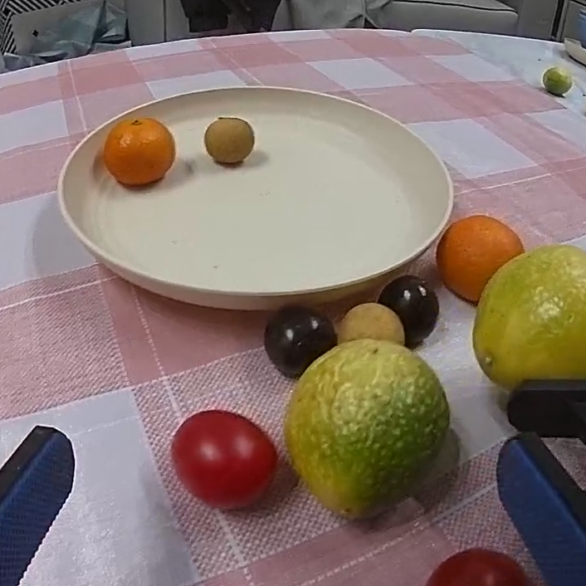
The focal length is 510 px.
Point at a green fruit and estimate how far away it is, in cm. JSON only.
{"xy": [367, 429], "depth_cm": 12.7}
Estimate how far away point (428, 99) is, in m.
0.395
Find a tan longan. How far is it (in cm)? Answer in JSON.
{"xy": [368, 325], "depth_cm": 17.8}
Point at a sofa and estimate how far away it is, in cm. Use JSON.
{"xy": [451, 9], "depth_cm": 127.1}
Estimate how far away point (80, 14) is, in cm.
150.5
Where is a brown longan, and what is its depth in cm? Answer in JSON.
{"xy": [228, 140], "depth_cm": 27.5}
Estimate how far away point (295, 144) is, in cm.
30.6
